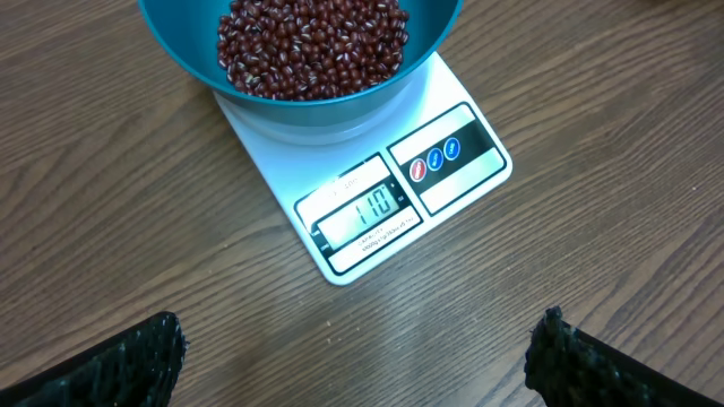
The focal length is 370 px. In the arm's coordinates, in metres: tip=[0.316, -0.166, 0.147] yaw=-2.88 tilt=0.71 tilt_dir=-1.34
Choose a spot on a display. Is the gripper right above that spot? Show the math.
Display: at (373, 207)
Going straight down, the gripper lands at: (354, 313)
Gap right in the image ~ 0.011 m
Gap up in the image ~ 0.067 m
Image right, in the arm's axes = (cos(yaw), sin(yaw)) = (cos(-2.88), sin(-2.88)) = (-0.966, -0.259)
Image up, in the arm's axes = (-sin(yaw), cos(yaw)) = (0.259, -0.966)
Move = gap right * image right + gap up * image up = 0.011 * (-0.966, -0.259) + 0.067 * (0.259, -0.966) = (0.007, -0.068) m
New position = tip + move = (0.316, -0.166) + (0.007, -0.068) = (0.323, -0.234) m
Length of the move = sqrt(0.007**2 + (-0.068)**2) = 0.068 m
Lined up (within 0.02 m)? 0.068 >= 0.02, so no
